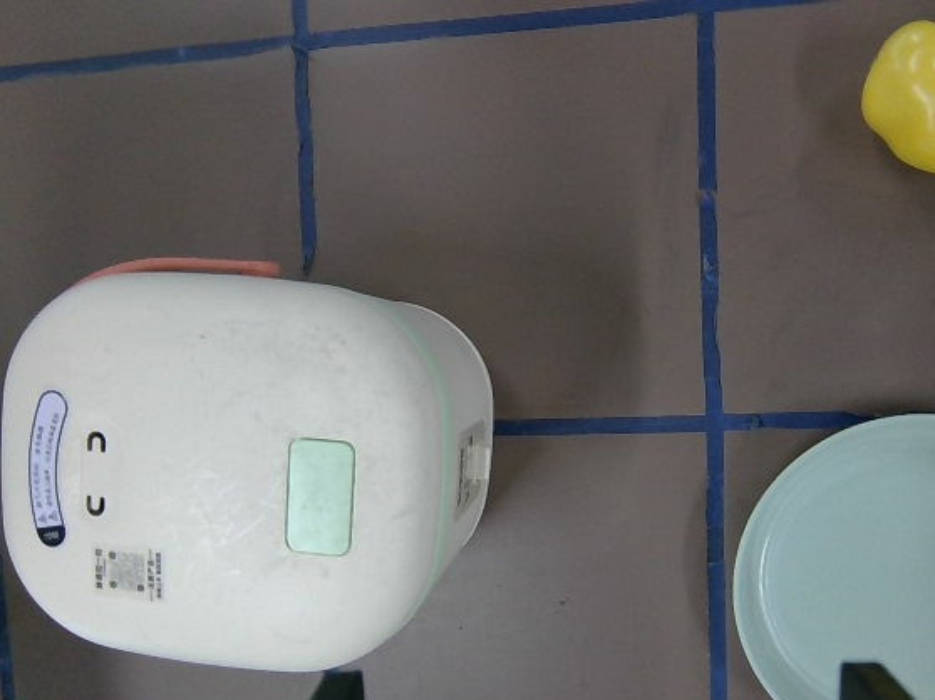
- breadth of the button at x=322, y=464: 2.5 cm
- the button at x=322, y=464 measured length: 4.5 cm
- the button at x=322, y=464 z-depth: 29.9 cm
